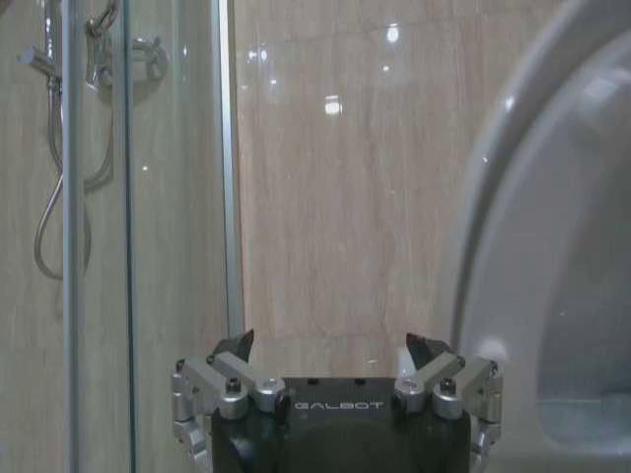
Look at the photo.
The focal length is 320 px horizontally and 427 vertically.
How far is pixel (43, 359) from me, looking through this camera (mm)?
Around 801 millimetres

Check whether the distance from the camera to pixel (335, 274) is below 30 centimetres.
No

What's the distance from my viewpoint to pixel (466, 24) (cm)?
Around 80.9 centimetres

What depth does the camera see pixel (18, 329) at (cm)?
Around 81.6 centimetres

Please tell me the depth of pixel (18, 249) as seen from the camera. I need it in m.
Around 0.835 metres

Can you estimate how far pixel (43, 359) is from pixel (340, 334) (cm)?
Around 74.9 centimetres

